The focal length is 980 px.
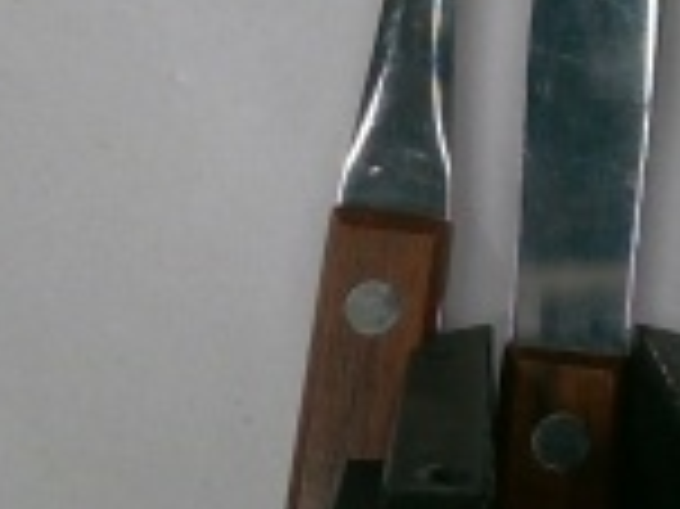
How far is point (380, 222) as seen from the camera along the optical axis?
106 millimetres

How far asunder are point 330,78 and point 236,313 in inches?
1.14

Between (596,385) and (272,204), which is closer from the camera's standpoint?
(596,385)

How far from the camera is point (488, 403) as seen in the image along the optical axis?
79 millimetres

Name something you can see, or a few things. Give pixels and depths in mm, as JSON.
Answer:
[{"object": "knife", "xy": [587, 65], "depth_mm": 91}, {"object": "fork", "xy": [380, 277], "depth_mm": 102}]

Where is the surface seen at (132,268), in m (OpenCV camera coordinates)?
(-0.023, 0.002, 0.117)

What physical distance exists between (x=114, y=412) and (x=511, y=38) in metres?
0.061

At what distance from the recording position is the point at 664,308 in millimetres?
92

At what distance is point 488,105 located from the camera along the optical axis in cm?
10.8

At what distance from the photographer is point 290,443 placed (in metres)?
0.111

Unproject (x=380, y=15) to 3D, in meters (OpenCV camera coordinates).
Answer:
(0.005, -0.027, 0.115)

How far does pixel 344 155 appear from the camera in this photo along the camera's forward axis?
0.114m

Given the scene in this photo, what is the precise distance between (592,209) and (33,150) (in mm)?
68

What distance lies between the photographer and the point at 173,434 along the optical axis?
0.113m

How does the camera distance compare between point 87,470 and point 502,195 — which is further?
point 87,470

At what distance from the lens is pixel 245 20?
4.66 inches

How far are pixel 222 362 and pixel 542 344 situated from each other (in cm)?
4.1
